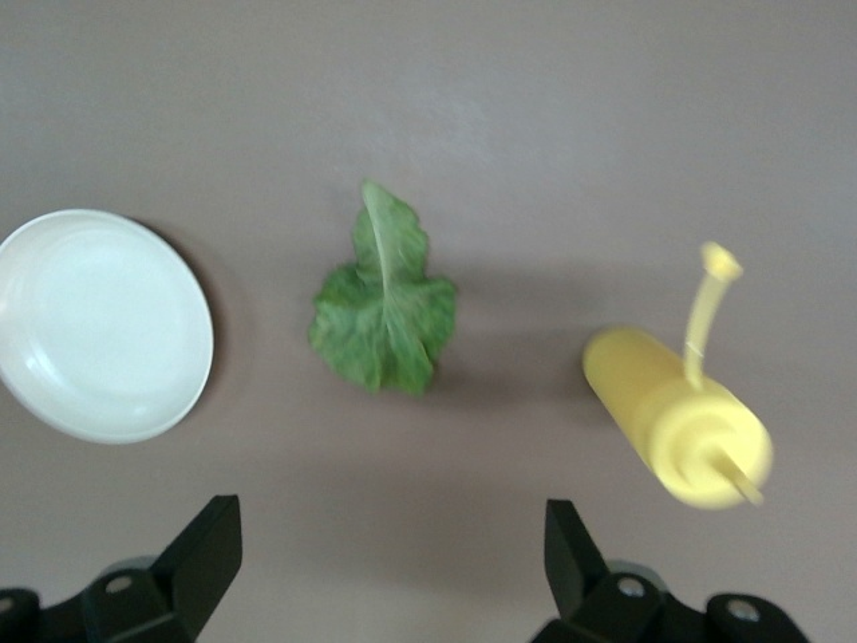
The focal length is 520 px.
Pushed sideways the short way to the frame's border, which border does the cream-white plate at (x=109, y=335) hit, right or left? Left
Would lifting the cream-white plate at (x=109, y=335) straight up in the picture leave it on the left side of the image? Yes
